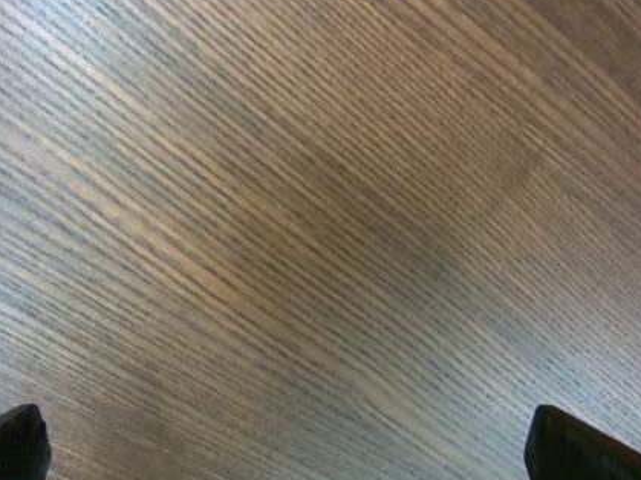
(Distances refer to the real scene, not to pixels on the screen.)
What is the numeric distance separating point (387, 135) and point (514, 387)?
0.327 feet

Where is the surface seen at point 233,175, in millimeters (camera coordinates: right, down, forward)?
(-25, -19, 143)

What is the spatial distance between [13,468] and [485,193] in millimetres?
142

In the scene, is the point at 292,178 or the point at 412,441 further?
the point at 412,441

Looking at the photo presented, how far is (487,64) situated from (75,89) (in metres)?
0.12

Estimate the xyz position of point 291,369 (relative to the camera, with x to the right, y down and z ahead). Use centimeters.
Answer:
(-1.0, 4.1, 15.8)

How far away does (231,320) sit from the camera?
0.15 metres

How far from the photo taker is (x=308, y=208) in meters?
0.15

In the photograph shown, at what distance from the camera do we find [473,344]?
170 millimetres

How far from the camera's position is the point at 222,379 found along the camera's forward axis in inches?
6.05

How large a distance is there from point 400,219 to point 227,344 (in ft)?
0.22

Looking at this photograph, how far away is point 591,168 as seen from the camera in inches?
6.57

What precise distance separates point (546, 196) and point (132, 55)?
0.13 metres

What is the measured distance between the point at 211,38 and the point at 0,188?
2.79 inches

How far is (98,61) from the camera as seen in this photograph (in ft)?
0.43

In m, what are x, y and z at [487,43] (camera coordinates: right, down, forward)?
(0.049, -0.058, 0.152)

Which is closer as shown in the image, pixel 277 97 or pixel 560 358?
pixel 277 97

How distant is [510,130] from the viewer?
158 mm

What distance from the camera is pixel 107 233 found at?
13.8cm

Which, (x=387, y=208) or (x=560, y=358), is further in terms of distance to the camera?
(x=560, y=358)

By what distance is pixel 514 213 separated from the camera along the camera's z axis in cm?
16.4
